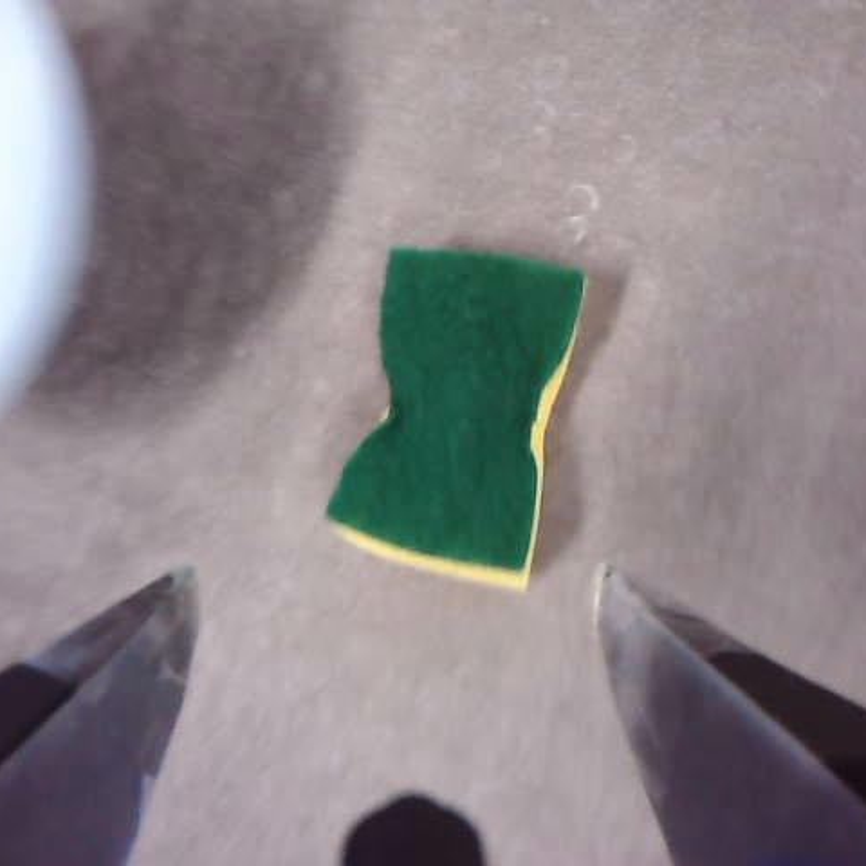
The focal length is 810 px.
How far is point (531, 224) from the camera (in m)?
0.30
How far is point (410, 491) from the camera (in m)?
0.25
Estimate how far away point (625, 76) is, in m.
0.30
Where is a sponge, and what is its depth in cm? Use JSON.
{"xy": [441, 491], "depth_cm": 25.0}
